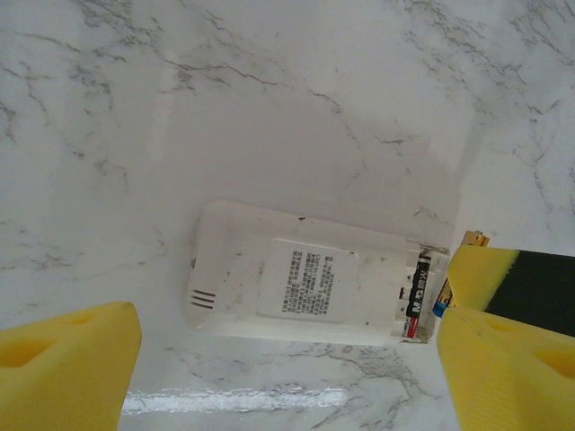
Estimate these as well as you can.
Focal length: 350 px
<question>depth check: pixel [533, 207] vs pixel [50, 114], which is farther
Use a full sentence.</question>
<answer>Of the pair pixel [533, 207] and pixel [50, 114], the one farther out is pixel [533, 207].</answer>
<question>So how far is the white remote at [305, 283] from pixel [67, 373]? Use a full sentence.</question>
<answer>The straight-line distance between the white remote at [305, 283] and pixel [67, 373] is 9.4cm.</answer>
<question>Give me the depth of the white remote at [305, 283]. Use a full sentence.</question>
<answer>The camera sees the white remote at [305, 283] at a depth of 14.6cm.</answer>
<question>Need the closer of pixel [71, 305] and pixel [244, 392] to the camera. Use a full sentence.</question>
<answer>In this photo, of pixel [71, 305] and pixel [244, 392], the one closer to the camera is pixel [71, 305].</answer>
